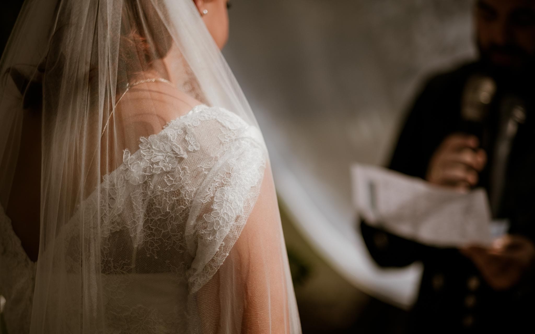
> How wide is the microphone at pixel (476,103) where the fingers would close on it (cm)? Answer in JSON.
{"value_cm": 4.9}
> What's the z-distance of the microphone at pixel (476,103) from the camera (cm)? Answer in JSON.
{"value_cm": 97.3}
